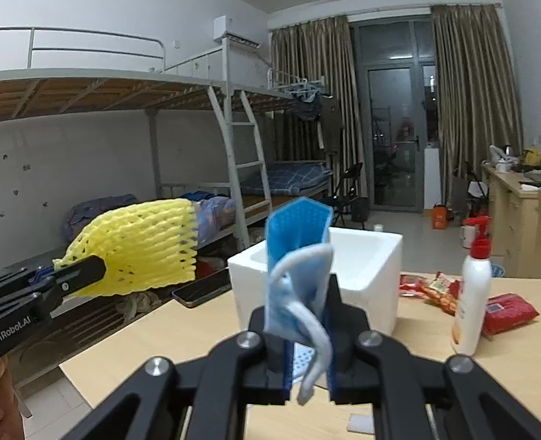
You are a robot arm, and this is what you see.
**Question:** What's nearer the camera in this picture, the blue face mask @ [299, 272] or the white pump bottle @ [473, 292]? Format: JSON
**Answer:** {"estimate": "blue face mask"}

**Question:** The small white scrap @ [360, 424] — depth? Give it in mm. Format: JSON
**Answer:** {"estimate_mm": 251}

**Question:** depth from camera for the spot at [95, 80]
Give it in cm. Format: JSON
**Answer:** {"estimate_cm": 123.9}

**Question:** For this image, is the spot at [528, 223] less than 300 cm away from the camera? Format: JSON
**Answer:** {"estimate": true}

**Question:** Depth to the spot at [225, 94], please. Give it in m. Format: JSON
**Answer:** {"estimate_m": 1.954}

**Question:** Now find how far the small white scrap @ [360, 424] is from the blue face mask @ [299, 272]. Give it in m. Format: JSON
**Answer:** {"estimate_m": 0.277}

